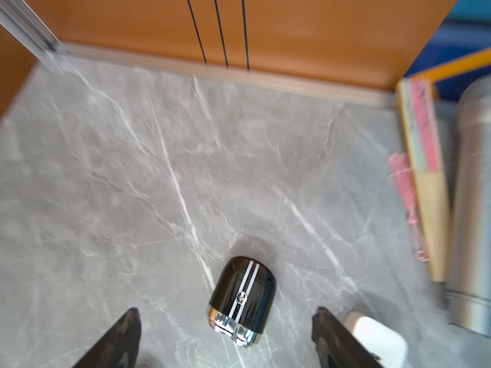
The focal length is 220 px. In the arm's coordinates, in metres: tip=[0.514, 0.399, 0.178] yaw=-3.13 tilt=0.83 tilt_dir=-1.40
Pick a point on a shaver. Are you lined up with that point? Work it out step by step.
Shaver: at (241, 294)
Spot straight below the gripper: (250, 299)
Offset right in the picture ≈ -0.009 m
Offset up in the picture ≈ 0.004 m
Picture right, in the arm's axes = (cos(yaw), sin(yaw)) = (cos(-3.13), sin(-3.13)) = (-1.000, -0.012)
Picture up, in the arm's axes = (-sin(yaw), cos(yaw)) = (0.012, -1.000)
Move = offset right * picture right + offset up * picture up = -0.009 * (-1.000, -0.012) + 0.004 * (0.012, -1.000) = (0.009, -0.004) m
New position = tip + move = (0.514, 0.399) + (0.009, -0.004) = (0.523, 0.395) m
Length of the move = sqrt(0.009^2 + (-0.004)^2) = 0.010 m
Lined up (within 0.02 m)? 0.010 < 0.02, so yes
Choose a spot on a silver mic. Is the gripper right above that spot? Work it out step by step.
Silver mic: at (482, 204)
Spot straight below the gripper: (250, 299)
Offset right in the picture ≈ 0.209 m
Offset up in the picture ≈ 0.077 m
Picture right, in the arm's axes = (cos(yaw), sin(yaw)) = (cos(-3.13), sin(-3.13)) = (-1.000, -0.012)
Picture up, in the arm's axes = (-sin(yaw), cos(yaw)) = (0.012, -1.000)
Move = offset right * picture right + offset up * picture up = 0.209 * (-1.000, -0.012) + 0.077 * (0.012, -1.000) = (-0.208, -0.080) m
New position = tip + move = (0.514, 0.399) + (-0.208, -0.080) = (0.306, 0.319) m
Length of the move = sqrt((-0.208)^2 + (-0.080)^2) = 0.223 m
Lined up (within 0.02 m)? 0.223 >= 0.02, so no
